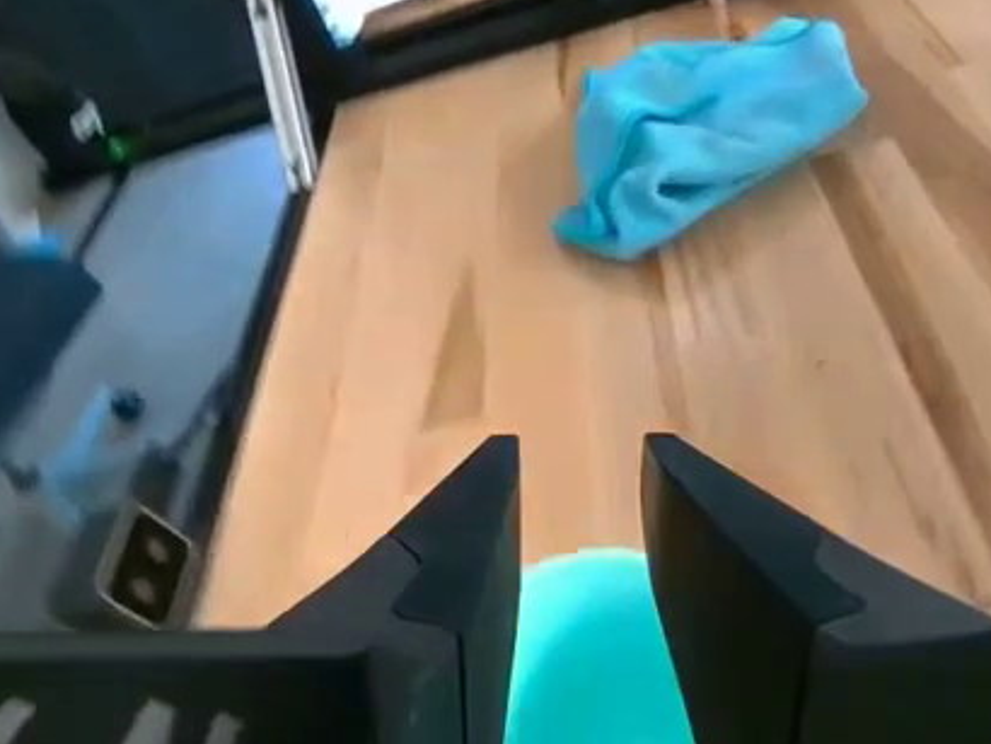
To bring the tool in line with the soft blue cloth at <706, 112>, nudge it right.
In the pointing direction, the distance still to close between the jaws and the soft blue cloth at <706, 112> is 0.348 metres.
